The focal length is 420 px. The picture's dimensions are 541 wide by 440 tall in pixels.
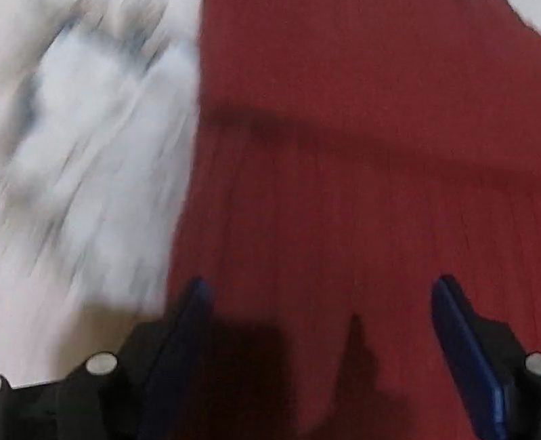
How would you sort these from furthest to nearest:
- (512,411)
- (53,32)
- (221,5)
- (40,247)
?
(221,5), (53,32), (40,247), (512,411)

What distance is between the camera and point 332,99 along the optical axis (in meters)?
0.24

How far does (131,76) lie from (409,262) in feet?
0.58

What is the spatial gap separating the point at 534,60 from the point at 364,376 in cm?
36.9

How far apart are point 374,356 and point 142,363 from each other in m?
0.13

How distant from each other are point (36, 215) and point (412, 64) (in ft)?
0.87

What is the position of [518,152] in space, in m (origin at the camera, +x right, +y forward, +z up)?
(0.188, 0.275, 0.049)

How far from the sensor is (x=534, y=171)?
10.64 inches

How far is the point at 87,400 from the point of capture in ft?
0.23

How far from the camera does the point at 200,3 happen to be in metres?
0.24

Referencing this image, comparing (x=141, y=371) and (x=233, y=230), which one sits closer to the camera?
(x=141, y=371)

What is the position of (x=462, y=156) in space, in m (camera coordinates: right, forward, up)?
(0.127, 0.254, 0.041)

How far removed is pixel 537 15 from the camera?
40.3cm

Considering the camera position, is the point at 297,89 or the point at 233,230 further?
the point at 297,89

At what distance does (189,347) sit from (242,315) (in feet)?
0.24

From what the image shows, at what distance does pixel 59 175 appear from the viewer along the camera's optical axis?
173mm

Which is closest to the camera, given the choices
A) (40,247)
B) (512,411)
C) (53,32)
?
(512,411)

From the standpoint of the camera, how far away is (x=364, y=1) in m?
0.30

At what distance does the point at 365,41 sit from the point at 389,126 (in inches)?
3.05

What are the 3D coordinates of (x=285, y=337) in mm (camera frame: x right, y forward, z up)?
(6, 173, -50)

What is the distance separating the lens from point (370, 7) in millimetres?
298

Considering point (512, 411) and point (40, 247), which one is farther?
point (40, 247)

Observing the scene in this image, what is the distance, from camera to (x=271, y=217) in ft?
0.64
